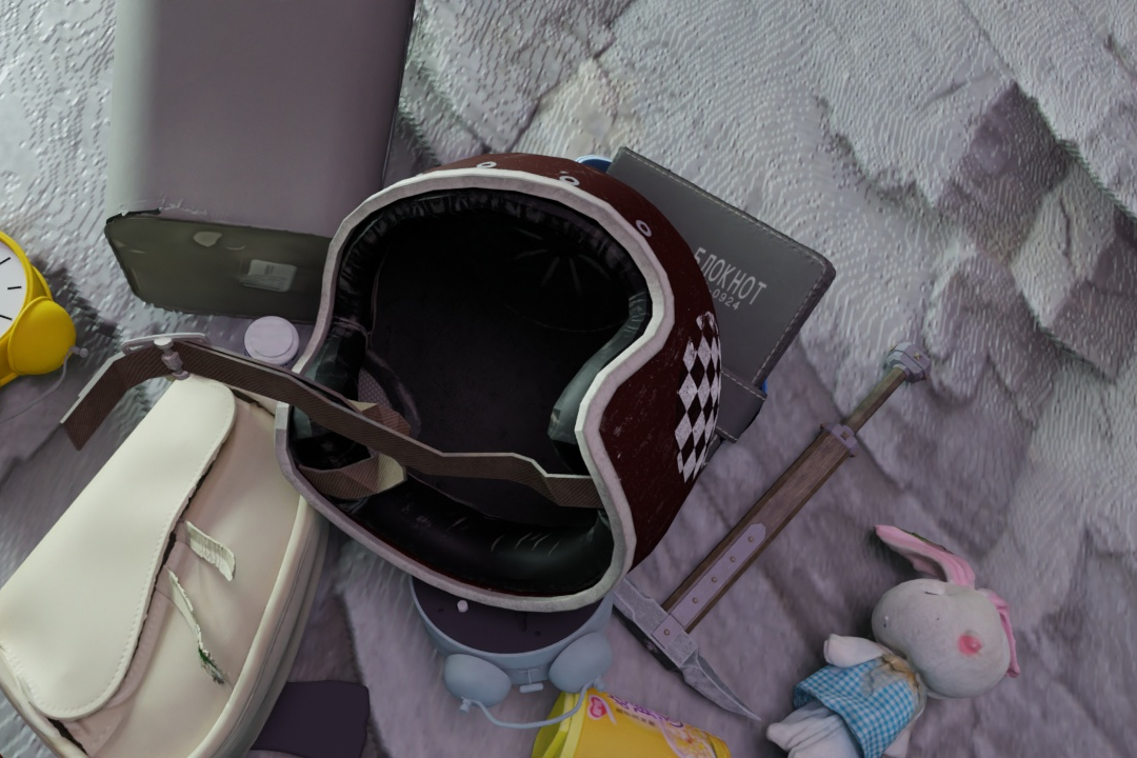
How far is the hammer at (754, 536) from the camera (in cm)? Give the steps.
Edges: (909, 343), (725, 711)
Real span parallel to the image plane: about 28.5 cm
Span in the image = sqrt((909 - 725)^2 + (711 - 343)^2) = 411 px
Focal length: about 970 px
Depth = focal length * real span / span in the image = 970 * 28.5 / 411 = 67.3 cm
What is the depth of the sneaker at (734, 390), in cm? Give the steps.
Edges: (589, 154), (736, 441)
Real span parallel to the image plane: about 22.7 cm
Span in the image = sqrt((736 - 589)^2 + (441 - 154)^2) = 322 px
Depth = focal length * real span / span in the image = 970 * 22.7 / 322 = 68.4 cm
